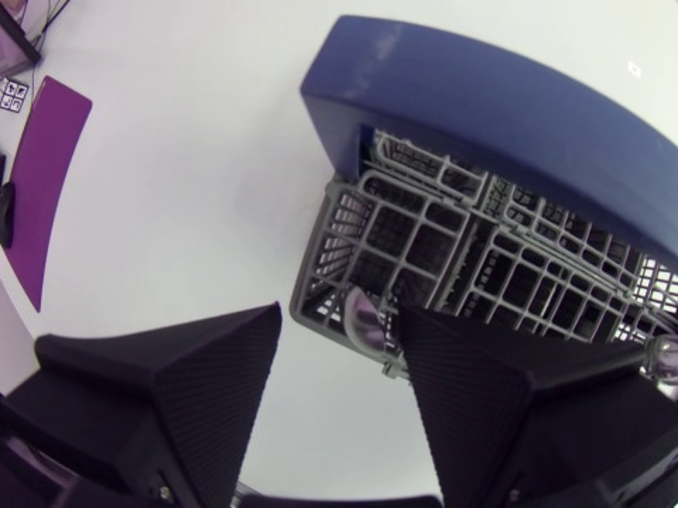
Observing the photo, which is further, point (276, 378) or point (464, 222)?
point (276, 378)

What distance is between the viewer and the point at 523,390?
0.138 ft

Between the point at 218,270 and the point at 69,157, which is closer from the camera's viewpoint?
the point at 218,270

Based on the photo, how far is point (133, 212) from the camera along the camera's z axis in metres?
0.288

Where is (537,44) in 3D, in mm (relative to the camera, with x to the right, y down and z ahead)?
(187, -191, 207)

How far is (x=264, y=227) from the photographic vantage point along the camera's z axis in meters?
0.262

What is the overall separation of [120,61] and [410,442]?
54.6 cm

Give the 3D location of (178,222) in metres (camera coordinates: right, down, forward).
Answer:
(-0.153, -0.028, 0.277)

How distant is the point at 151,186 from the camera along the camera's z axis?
282 mm

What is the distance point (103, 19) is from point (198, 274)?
0.455 m

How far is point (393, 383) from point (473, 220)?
7.02 inches

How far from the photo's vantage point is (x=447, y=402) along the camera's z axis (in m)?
0.073

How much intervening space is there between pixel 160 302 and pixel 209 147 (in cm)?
16.3

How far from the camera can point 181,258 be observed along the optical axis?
27.9 centimetres

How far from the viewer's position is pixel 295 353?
0.264 m

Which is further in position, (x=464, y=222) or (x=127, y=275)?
(x=127, y=275)

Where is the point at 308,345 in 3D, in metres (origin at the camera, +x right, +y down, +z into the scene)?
(-0.025, 0.077, 0.262)

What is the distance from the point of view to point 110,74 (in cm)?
29.1

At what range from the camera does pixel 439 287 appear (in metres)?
0.131

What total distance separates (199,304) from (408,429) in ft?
0.730

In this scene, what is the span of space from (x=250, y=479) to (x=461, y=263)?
33.4 cm

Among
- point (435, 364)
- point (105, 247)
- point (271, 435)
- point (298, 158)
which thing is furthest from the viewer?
point (105, 247)

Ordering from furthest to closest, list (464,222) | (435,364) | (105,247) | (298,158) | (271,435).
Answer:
(105,247) → (271,435) → (298,158) → (464,222) → (435,364)
